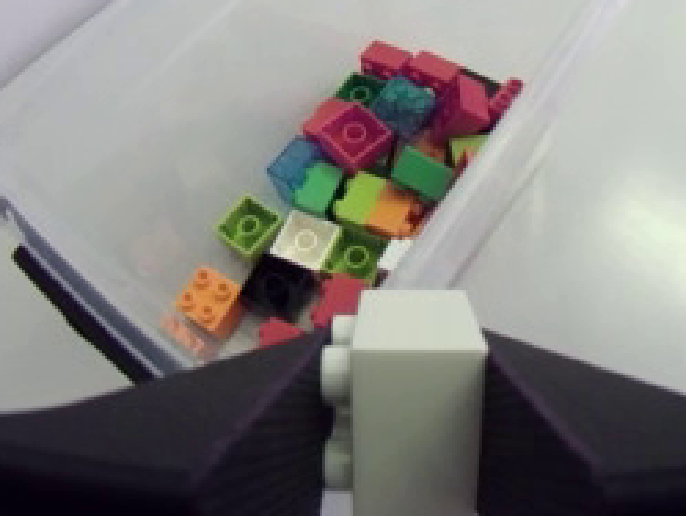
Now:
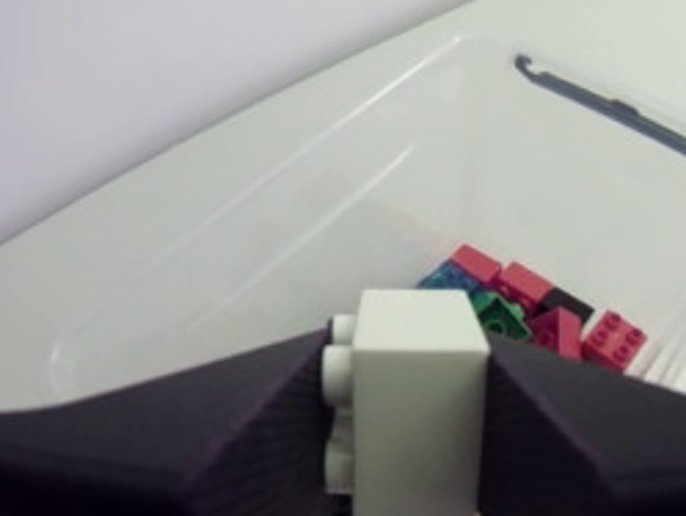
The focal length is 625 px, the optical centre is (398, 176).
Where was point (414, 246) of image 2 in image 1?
[330, 48]
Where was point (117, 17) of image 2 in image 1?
out of view
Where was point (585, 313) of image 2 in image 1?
[492, 87]
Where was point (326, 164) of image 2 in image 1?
out of view
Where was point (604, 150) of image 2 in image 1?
out of view
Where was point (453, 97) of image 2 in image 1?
out of view
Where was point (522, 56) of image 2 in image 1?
out of view
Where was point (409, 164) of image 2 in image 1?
out of view
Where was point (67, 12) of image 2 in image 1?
out of view
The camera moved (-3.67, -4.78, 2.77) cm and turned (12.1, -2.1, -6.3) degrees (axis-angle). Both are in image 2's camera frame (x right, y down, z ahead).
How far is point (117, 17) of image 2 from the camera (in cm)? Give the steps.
In image 1: out of view, so can't triangulate
Estimated depth ≈ 44.7 cm
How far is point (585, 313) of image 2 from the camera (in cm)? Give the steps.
In image 1: (492, 87)
Lens distortion: too large to triangulate
Estimated depth ≈ 35.8 cm
